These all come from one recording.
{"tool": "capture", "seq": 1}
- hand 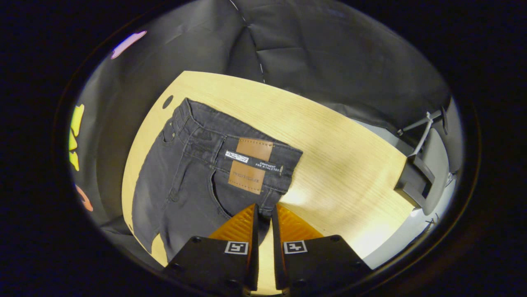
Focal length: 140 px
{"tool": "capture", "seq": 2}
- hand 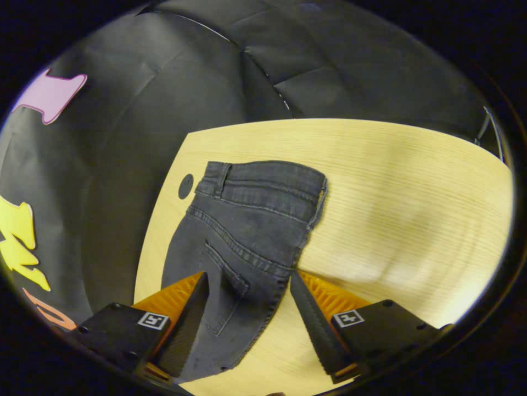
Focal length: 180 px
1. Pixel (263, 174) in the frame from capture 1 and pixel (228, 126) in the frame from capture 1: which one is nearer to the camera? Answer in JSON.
{"result": "pixel (263, 174) in the frame from capture 1"}
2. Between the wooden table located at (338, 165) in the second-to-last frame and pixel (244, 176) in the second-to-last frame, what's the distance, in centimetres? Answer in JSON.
{"result_cm": 10.6}
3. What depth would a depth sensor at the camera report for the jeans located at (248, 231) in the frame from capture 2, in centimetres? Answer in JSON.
{"result_cm": 16.1}
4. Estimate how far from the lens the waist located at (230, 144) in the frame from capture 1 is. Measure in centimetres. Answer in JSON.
{"result_cm": 17.0}
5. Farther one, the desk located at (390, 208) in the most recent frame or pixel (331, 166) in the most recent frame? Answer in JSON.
{"result": "pixel (331, 166) in the most recent frame"}
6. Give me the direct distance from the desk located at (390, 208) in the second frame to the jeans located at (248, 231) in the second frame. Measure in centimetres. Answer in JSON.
{"result_cm": 12.6}
